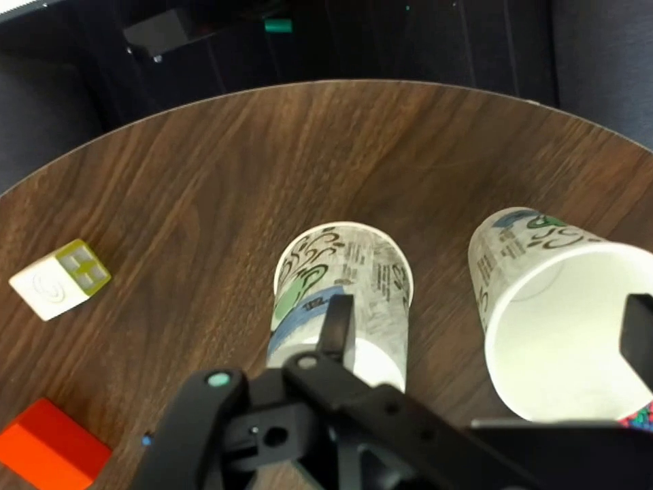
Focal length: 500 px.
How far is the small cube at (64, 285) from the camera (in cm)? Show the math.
Real size ≈ 3.1 cm
Edge pixels: (44, 256), (78, 304)
Apparent size = √((78 − 44)² + (304 − 256)²) = 59 px
Distance from the camera = focal length × real size / apparent size = 500 × 3.1 / 59 = 26.3 cm
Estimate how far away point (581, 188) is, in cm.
31.3
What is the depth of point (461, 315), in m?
0.338
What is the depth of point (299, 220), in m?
0.306
